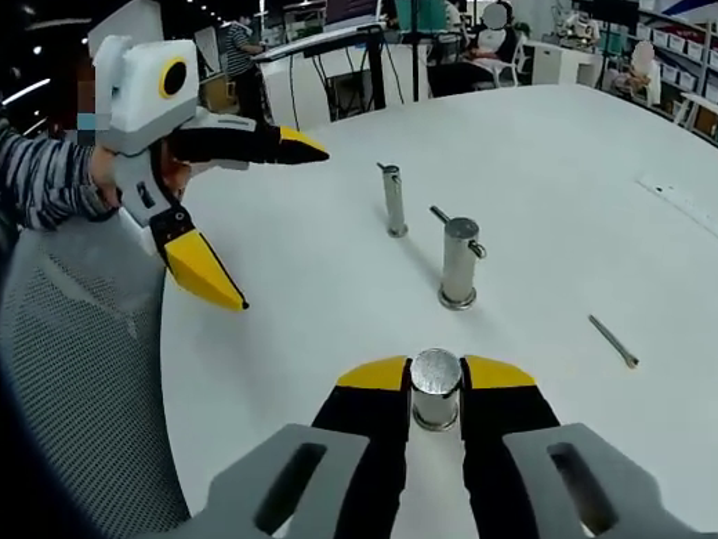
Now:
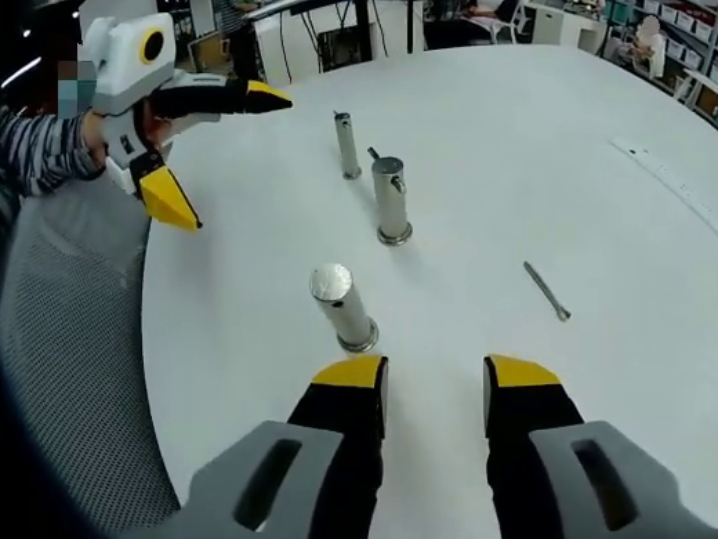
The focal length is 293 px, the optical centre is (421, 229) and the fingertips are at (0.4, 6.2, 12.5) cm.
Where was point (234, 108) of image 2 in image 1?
[264, 157]
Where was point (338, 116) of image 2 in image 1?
[386, 169]
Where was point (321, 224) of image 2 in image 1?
[372, 288]
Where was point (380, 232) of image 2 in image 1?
[442, 296]
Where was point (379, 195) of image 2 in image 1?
[448, 259]
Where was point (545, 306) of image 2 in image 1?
[613, 356]
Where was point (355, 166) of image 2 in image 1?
[401, 223]
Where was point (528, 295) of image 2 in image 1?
[596, 346]
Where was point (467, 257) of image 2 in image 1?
[534, 316]
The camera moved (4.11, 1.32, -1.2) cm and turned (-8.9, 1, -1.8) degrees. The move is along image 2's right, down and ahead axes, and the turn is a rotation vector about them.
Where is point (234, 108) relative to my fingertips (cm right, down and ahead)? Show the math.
Same point in image 1: (264, 157)
Lens distortion: too large to triangulate
Depth ≈ 20.7 cm
Right of the camera ≈ -16.8 cm
Down from the camera ≈ -10.8 cm
Offset = (right, down, depth) − fingertips = (-16.8, -10.8, 20.7) − (0.4, 6.2, 12.5) = (-17.2, -17.0, 8.2) cm
Would the fingertips close on that exact spot? no
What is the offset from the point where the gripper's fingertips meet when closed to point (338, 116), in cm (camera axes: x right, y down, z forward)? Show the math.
Same point in image 1: (386, 169)
Lens distortion: too large to triangulate
Depth ≈ 22.7 cm
Right of the camera ≈ -6.9 cm
Down from the camera ≈ -9.4 cm
Offset = (right, down, depth) − fingertips = (-6.9, -9.4, 22.7) − (0.4, 6.2, 12.5) = (-7.3, -15.6, 10.2) cm
Would the fingertips close on that exact spot? no
